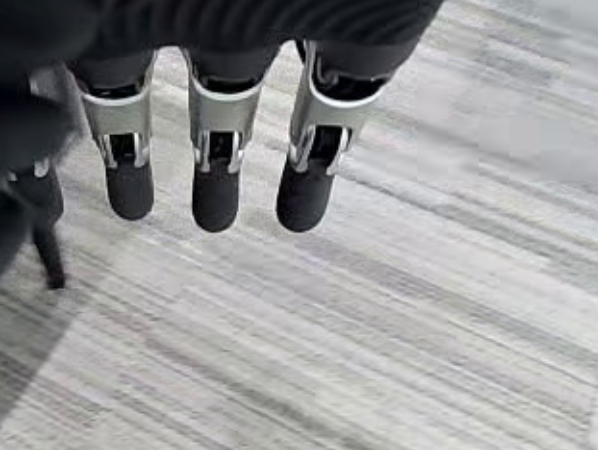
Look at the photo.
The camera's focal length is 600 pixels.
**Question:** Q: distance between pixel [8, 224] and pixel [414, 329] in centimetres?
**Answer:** 67 centimetres

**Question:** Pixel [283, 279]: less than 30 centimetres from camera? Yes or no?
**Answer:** No

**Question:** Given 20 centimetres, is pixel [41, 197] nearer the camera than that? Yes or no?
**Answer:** Yes

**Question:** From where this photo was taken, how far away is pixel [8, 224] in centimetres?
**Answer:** 6 centimetres

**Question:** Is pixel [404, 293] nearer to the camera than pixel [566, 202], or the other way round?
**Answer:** Pixel [404, 293]

